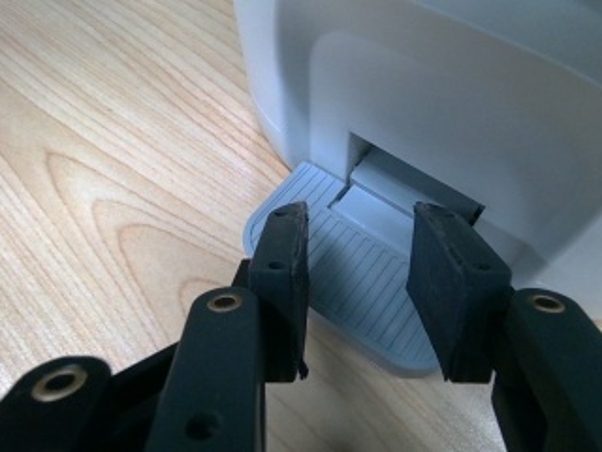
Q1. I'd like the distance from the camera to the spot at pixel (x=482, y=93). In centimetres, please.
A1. 7.2 cm

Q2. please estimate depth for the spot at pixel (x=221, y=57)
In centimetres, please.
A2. 18.1 cm

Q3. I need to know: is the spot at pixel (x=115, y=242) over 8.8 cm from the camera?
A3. Yes

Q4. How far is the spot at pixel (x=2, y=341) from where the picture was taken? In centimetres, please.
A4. 11.6 cm

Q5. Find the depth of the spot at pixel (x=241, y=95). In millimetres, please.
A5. 168 mm

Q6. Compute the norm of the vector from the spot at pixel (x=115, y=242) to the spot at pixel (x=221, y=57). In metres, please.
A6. 0.095 m

